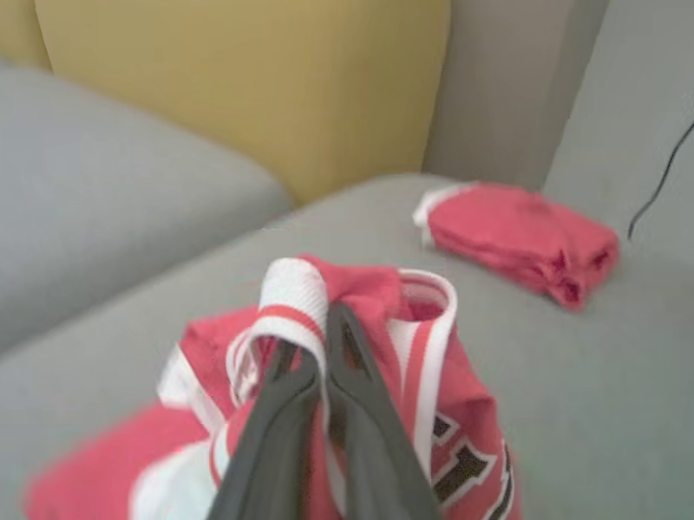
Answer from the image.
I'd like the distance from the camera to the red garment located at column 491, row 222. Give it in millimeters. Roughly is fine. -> 398
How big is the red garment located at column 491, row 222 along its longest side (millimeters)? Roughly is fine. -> 182
